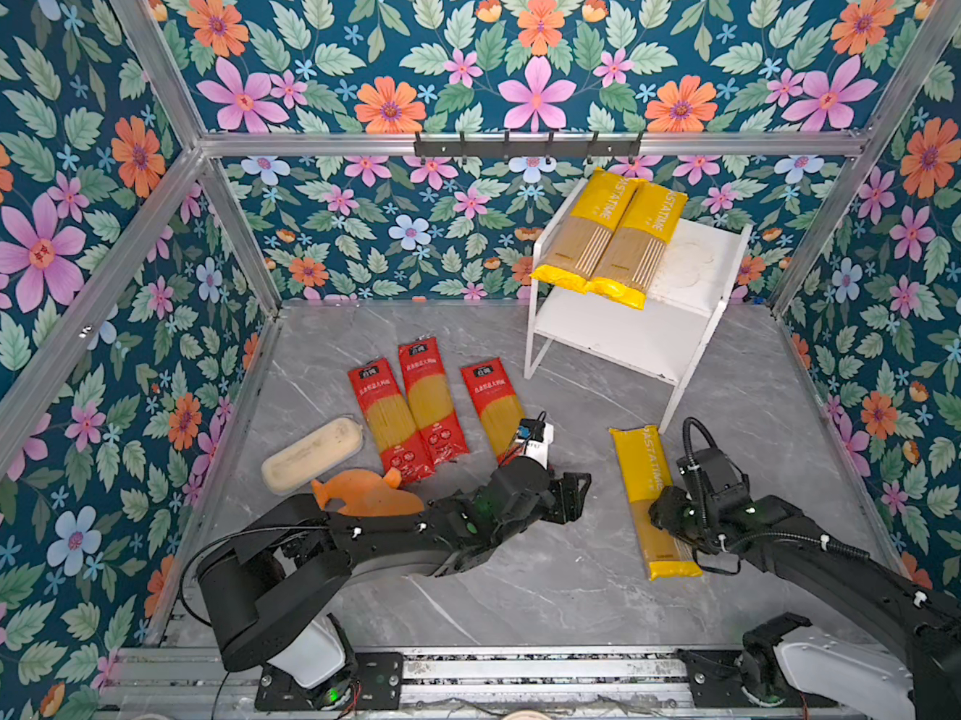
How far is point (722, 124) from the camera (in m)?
0.93
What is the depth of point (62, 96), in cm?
68.6
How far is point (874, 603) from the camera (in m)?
0.48
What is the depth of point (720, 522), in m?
0.66
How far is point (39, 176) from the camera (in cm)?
65.6
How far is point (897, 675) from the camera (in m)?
0.51
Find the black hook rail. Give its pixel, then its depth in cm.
(506, 149), 92.7 cm
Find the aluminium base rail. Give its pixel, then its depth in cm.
(447, 676), 77.1 cm
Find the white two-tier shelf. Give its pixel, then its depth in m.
(686, 305), 0.775 m
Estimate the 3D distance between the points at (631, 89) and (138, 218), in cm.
80.8
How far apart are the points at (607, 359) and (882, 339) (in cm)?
49.5
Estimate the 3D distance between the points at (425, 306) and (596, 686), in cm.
81.8
